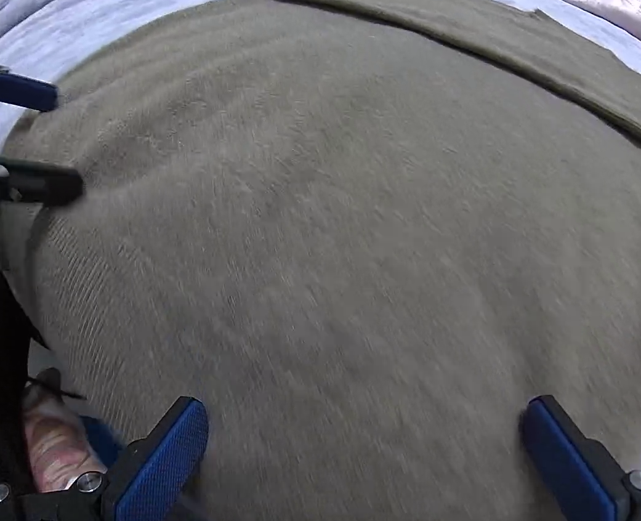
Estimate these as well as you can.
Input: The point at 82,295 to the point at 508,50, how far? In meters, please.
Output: 0.311 m.
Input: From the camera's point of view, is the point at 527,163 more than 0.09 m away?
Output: Yes.
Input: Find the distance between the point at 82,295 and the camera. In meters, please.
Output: 0.124 m.
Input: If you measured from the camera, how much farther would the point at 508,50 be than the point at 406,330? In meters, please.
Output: 0.120 m.
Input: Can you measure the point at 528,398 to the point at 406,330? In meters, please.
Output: 0.047 m.
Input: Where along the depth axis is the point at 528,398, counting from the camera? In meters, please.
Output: 0.102 m.
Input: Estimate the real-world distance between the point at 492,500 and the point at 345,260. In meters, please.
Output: 0.091 m.
